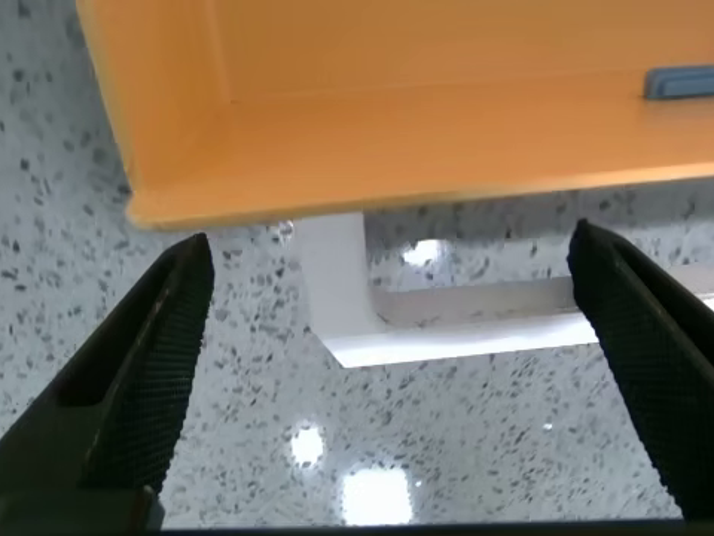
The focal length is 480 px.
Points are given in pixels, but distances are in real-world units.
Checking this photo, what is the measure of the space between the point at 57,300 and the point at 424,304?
0.369 feet

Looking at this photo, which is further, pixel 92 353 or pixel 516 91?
pixel 516 91

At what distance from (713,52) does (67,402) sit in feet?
0.543

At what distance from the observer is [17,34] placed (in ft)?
0.363

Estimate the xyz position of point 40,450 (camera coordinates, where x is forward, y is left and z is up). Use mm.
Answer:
(66, 44, -25)

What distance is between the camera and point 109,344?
83 mm

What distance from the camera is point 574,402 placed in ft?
0.618

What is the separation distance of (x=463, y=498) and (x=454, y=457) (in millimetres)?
29

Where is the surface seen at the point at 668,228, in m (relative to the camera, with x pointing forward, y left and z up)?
(0.152, -0.099, 0.012)

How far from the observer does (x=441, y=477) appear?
8.06 inches

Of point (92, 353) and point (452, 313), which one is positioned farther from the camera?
point (452, 313)

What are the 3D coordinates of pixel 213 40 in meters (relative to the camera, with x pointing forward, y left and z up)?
(0.115, 0.035, 0.055)

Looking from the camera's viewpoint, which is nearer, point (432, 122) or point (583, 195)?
point (432, 122)

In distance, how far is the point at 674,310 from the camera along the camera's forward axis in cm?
8.3

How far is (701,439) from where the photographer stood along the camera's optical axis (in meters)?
0.072

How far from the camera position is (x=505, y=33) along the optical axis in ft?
0.391

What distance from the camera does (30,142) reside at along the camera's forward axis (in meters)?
0.123

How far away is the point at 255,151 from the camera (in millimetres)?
99

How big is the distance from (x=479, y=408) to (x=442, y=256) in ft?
0.232

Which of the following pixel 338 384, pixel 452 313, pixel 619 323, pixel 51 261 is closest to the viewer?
pixel 619 323

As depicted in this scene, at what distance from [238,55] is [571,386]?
0.162m

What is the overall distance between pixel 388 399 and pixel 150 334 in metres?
0.112

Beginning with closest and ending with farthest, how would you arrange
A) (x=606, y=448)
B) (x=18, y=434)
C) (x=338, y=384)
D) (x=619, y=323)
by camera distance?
(x=18, y=434) → (x=619, y=323) → (x=338, y=384) → (x=606, y=448)
